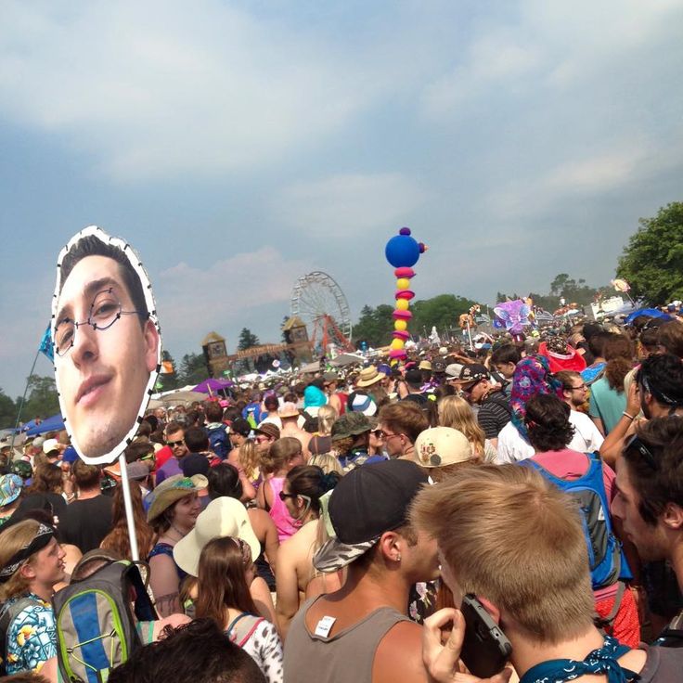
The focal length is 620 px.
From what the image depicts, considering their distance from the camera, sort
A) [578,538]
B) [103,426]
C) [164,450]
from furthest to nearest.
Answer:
[164,450]
[103,426]
[578,538]

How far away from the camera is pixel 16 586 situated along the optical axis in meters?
3.18

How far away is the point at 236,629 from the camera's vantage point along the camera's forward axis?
272 cm

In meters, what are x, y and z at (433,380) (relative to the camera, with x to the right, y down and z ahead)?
(1.55, 0.65, 10.40)

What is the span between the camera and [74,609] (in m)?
2.23

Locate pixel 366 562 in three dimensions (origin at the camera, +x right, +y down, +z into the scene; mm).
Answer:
(78, 701, 1963)

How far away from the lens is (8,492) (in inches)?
210

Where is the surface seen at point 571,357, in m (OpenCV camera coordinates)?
(3.16, 0.22, 8.54)

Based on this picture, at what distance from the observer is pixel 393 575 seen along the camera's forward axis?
1939mm

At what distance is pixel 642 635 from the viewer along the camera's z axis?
3.68 meters

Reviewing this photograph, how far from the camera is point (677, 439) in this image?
1.83 metres

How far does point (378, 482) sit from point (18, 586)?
2280 mm

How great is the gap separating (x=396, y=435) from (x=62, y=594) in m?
2.87

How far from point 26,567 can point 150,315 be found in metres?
1.62

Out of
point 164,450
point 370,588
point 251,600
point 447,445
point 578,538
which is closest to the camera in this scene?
point 578,538

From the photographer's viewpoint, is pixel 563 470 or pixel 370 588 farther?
pixel 563 470

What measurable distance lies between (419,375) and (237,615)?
7702 mm

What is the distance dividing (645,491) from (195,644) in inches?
52.3

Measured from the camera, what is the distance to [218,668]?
139 cm

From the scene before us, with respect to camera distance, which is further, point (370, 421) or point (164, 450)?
point (164, 450)

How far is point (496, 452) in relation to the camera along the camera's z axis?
16.6 feet

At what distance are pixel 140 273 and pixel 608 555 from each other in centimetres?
323

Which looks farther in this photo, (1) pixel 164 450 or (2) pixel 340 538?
(1) pixel 164 450
